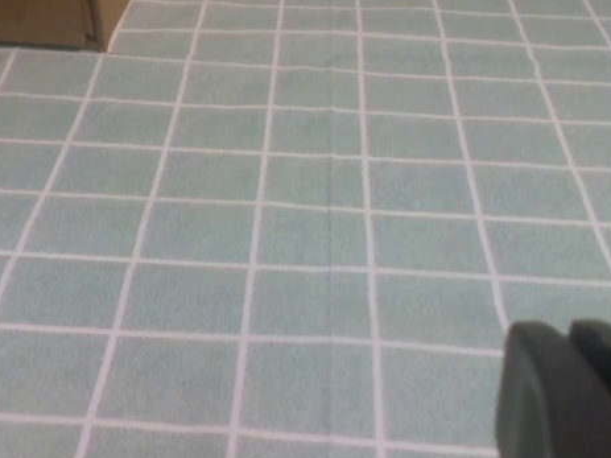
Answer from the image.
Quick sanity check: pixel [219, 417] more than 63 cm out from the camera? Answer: No
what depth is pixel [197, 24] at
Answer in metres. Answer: 0.456 m
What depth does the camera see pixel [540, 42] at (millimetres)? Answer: 456 mm
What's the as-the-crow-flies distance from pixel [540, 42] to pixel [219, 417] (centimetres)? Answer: 30.4 cm
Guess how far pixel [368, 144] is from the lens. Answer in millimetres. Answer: 374 mm
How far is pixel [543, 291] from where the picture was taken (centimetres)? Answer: 30.7 cm
